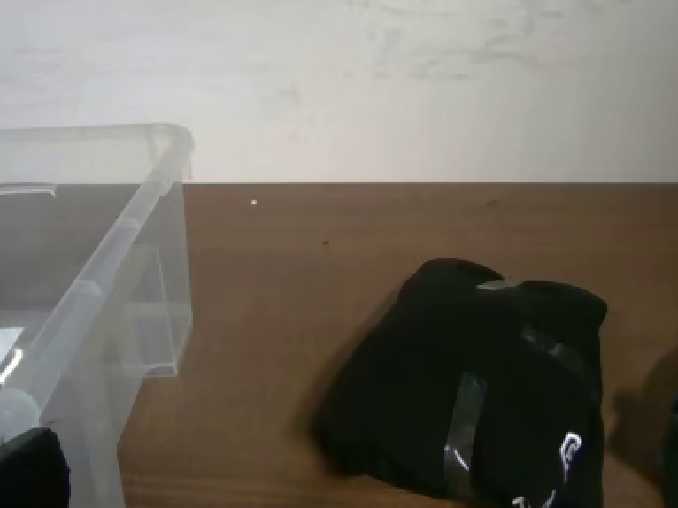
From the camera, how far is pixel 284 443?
0.320m

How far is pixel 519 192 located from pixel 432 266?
0.818ft

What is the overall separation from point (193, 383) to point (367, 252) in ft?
0.658

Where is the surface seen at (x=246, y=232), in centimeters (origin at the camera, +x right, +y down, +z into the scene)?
(-8.7, -2.0, 54.1)

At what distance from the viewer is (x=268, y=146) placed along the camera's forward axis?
24.36 inches

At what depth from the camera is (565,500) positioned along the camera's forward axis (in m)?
0.252

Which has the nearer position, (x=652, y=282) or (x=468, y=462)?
(x=468, y=462)

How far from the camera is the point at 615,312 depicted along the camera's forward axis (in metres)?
0.421

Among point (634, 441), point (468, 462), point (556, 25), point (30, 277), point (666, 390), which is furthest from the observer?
point (556, 25)

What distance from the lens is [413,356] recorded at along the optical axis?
0.306 metres

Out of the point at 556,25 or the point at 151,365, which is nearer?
the point at 151,365

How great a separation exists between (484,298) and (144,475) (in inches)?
8.41

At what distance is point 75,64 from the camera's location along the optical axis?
1.909 ft

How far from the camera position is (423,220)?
0.556 metres

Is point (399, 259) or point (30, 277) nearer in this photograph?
point (30, 277)

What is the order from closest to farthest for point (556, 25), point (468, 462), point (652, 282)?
point (468, 462), point (652, 282), point (556, 25)

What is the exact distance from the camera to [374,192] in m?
0.611

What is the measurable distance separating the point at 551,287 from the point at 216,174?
0.395m

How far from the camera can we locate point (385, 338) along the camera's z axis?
328 mm

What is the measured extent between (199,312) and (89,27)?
33.1 cm

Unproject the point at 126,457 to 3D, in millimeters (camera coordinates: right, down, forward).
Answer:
(-116, 111, 314)

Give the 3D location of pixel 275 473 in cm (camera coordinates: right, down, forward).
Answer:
(-3.3, 11.5, 30.2)

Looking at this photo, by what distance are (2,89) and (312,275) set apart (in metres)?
0.402
